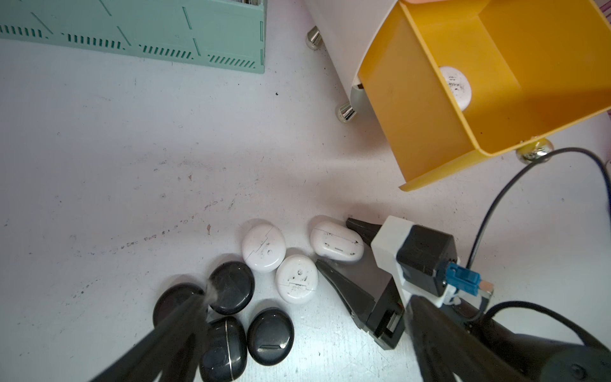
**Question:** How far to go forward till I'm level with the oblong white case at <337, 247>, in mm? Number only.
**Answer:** 129

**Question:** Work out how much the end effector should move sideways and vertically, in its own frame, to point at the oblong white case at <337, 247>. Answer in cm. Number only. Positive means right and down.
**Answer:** 3.6, 8.1

